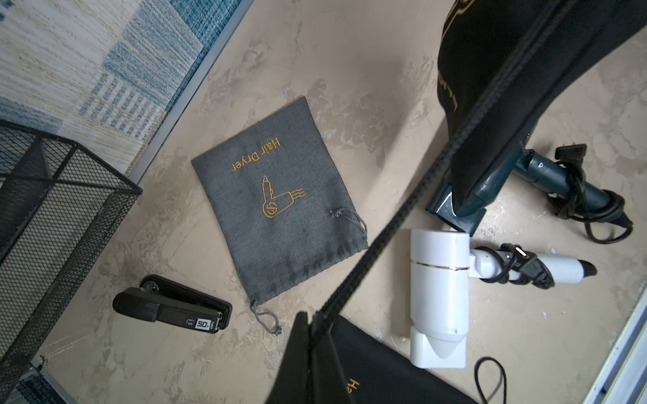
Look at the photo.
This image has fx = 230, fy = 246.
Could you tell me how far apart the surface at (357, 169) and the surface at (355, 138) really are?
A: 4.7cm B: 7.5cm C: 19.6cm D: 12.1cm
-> A: 4.7cm
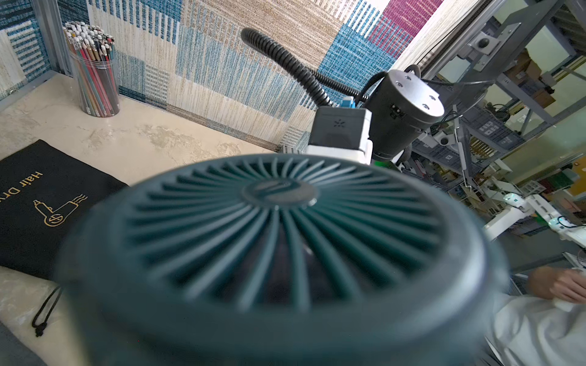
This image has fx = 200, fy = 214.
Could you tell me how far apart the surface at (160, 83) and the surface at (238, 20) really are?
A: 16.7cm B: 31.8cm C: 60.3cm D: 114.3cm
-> B: 31.8cm
